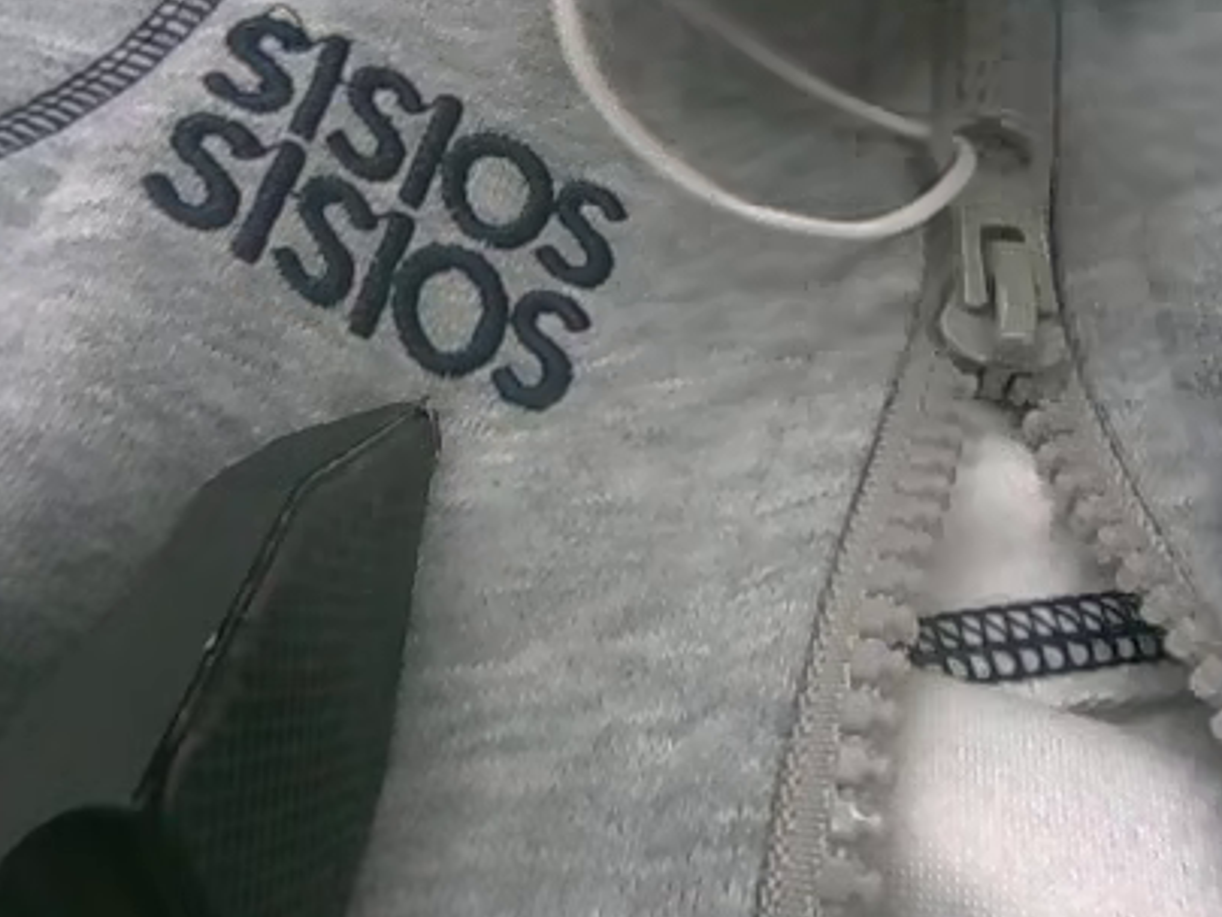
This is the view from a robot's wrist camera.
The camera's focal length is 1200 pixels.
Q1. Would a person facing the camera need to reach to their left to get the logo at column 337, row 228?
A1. no

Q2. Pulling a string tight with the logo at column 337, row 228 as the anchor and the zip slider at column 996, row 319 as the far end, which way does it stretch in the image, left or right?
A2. right

